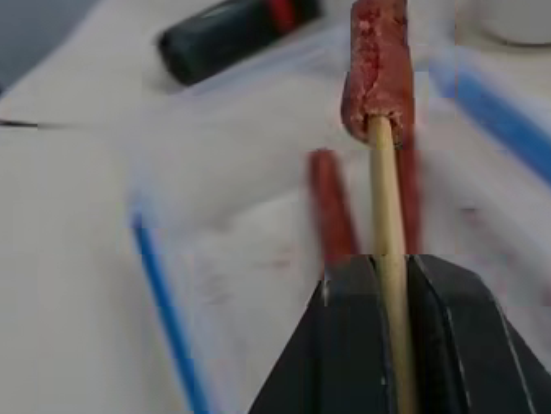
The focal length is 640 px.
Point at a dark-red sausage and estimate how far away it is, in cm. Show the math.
Position in the image: (375, 59)
Edge pixels: (349, 66), (411, 66)
Apparent size = 411 - 349 = 62 px
Real size ≈ 1.5 cm
Distance = focal length × real size / apparent size = 640 × 1.5 / 62 = 15.5 cm
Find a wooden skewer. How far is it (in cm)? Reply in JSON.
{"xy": [388, 204], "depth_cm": 10.5}
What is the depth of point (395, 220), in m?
0.102
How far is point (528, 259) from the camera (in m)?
0.249
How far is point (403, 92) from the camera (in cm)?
14.1
